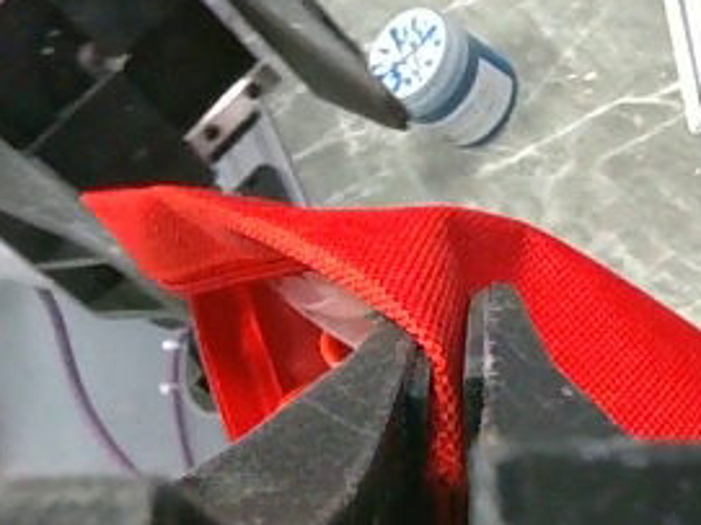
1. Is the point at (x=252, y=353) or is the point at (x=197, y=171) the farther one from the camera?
point at (x=197, y=171)
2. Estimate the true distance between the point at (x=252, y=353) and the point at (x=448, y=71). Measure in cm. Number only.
38.5
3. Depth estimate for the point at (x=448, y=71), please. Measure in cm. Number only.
57.9
